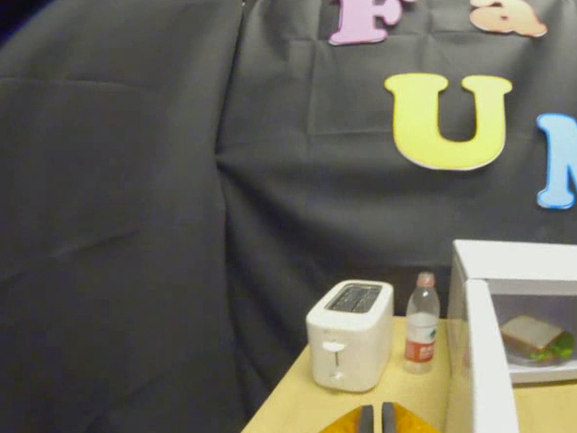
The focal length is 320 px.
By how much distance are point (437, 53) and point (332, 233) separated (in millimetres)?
687

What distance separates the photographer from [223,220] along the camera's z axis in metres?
0.957

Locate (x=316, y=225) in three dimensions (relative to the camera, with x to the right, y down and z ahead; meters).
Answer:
(0.074, 0.027, 0.838)

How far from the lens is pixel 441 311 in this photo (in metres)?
0.722

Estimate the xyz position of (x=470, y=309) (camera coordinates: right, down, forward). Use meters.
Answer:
(0.223, 0.129, 0.324)

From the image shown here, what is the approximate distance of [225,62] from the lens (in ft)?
3.038

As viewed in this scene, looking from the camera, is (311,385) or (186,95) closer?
(311,385)

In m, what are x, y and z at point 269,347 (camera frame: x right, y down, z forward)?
(-0.086, 0.497, 0.993)

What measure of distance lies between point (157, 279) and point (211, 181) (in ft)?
1.164

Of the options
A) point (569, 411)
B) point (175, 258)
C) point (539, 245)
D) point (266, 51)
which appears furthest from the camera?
point (266, 51)

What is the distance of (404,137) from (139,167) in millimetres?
673

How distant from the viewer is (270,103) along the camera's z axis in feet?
2.968

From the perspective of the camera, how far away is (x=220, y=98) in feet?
3.043

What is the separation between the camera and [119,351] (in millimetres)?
612

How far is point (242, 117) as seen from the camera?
36.60 inches

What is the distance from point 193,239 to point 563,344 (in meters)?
0.969

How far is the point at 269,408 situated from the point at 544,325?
0.620m

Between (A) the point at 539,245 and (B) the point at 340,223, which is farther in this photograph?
(B) the point at 340,223

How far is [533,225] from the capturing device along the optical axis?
2.170 ft

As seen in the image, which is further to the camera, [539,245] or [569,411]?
[539,245]

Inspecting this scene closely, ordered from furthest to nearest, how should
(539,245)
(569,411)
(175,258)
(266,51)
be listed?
(266,51) > (175,258) > (539,245) > (569,411)

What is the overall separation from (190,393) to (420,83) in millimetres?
1188

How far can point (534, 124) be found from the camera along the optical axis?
63.5 cm
